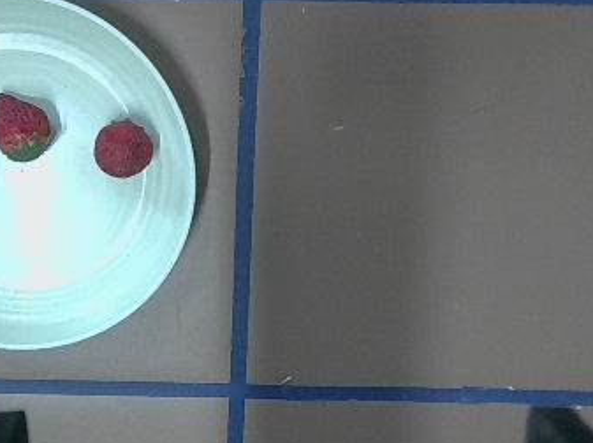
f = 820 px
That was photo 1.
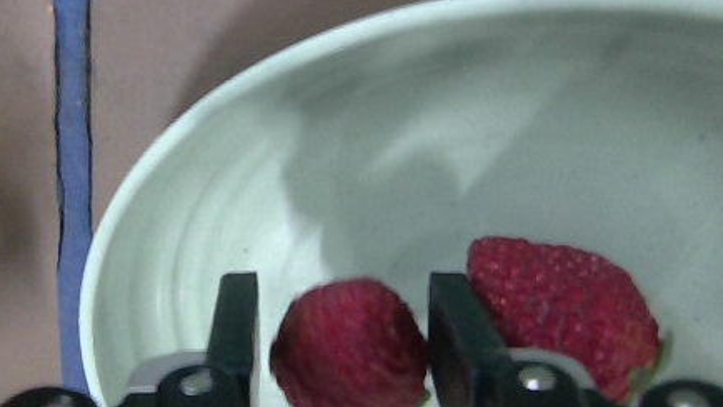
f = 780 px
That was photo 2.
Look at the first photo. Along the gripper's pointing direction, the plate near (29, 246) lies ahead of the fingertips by 314 mm.
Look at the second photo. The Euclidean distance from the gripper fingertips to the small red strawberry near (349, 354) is 21 mm.
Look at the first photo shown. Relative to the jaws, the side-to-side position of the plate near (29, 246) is 127 mm to the left.
